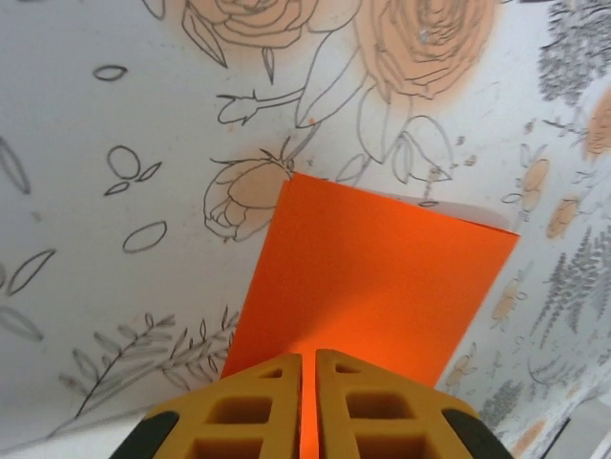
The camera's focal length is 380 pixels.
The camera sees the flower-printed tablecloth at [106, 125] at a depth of 6 cm.
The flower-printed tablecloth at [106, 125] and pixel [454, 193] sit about 9 cm from each other.
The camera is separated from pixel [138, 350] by 8 cm.
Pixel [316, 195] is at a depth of 8 cm.
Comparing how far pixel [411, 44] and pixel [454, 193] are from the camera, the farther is pixel [454, 193].
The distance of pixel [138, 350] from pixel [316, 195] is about 5 cm.
